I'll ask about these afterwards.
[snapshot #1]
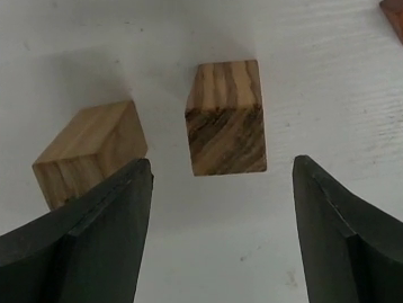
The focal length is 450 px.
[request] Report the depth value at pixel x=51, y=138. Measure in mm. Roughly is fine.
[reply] 246
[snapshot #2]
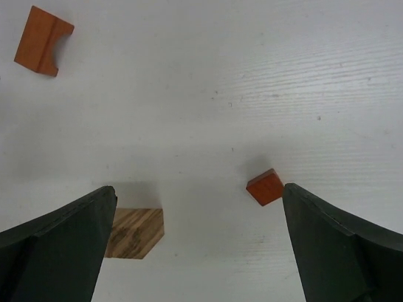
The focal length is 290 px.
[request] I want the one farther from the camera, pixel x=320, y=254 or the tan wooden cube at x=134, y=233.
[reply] tan wooden cube at x=134, y=233
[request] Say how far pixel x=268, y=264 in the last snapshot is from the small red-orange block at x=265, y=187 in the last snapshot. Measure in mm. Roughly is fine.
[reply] 87
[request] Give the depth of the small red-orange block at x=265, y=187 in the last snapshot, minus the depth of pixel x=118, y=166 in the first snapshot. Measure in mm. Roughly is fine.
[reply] 73
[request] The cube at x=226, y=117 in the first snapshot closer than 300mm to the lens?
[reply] Yes
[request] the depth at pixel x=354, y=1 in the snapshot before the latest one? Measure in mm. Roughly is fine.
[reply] 198
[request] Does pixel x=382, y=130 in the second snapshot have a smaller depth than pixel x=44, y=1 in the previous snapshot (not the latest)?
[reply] No
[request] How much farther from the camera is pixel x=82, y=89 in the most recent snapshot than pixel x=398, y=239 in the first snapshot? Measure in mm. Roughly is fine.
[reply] 242
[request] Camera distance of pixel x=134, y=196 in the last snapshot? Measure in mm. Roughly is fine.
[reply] 319
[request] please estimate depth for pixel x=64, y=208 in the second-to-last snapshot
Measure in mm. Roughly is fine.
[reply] 104
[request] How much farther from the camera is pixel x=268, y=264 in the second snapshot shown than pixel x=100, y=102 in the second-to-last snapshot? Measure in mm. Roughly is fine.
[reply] 62
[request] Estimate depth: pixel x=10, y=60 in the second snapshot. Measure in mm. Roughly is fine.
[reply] 334
